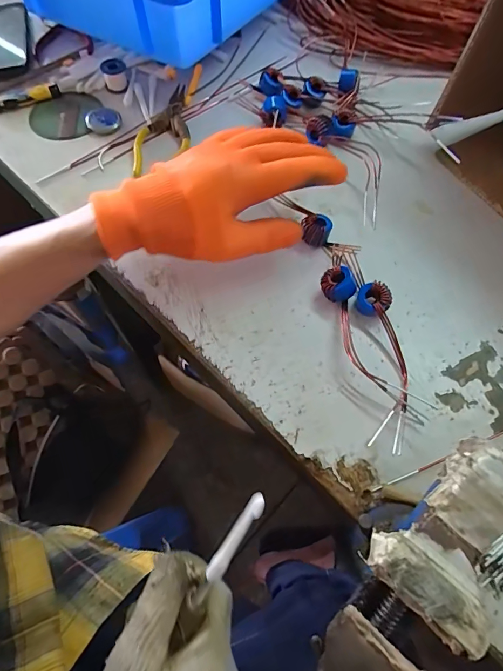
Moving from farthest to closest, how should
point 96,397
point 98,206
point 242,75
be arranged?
1. point 96,397
2. point 242,75
3. point 98,206

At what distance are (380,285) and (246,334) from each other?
123 mm

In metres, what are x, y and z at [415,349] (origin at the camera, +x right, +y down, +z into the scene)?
(0.143, 0.012, 0.342)

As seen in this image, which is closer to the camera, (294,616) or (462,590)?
(462,590)

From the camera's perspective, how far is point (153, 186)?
0.301m

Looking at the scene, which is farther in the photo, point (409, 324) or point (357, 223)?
point (357, 223)

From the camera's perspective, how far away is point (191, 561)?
0.280 metres

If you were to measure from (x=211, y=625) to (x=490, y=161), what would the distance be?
0.516m

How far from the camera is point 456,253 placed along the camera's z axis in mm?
394

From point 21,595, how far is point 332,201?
1.559 ft

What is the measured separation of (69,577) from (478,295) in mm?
478

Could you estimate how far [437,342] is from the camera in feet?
1.134

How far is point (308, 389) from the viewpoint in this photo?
322 millimetres

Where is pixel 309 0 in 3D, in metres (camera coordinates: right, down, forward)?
(0.074, -0.428, 0.500)

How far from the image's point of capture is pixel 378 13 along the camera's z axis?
1.662ft

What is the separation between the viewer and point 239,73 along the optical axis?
1.661ft

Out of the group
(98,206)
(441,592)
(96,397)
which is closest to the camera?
(441,592)

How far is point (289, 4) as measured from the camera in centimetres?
52.9

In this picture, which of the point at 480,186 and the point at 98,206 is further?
the point at 480,186

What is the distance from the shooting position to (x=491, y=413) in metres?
0.317

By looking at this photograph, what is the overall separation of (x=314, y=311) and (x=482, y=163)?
275mm

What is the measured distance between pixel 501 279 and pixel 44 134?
51.4cm

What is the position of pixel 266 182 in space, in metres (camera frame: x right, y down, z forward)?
(0.012, -0.121, 0.311)
